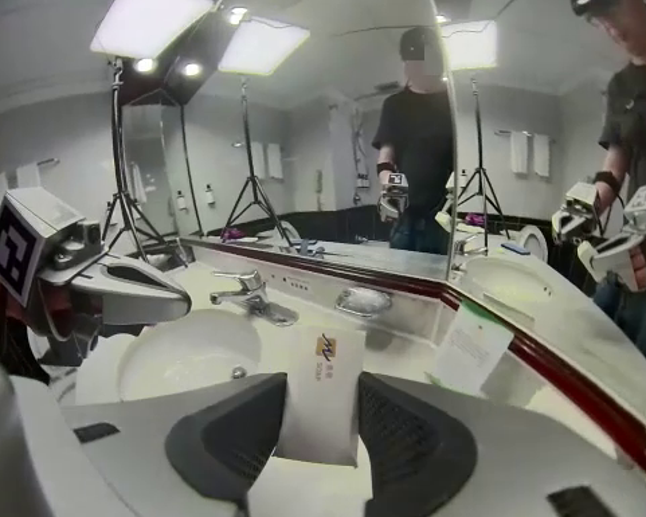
which of the point at <284, 199> and the point at <275, 369> does the camera see from farther away
point at <284, 199>

Now find how far the point at <339, 200> is from the point at <255, 198>. In metres, please. Leave out the unit.
1.264

Could you work out the distance between the point at <275, 369> and the point at <171, 218> (metres)? Leave out the unit.
1.702

Need depth of the point at <246, 297> from the camera. In metres, please. Leave out the unit.
0.501

Depth of the point at <255, 198> from the viewer (metres)? Leave out the unit.
1.072

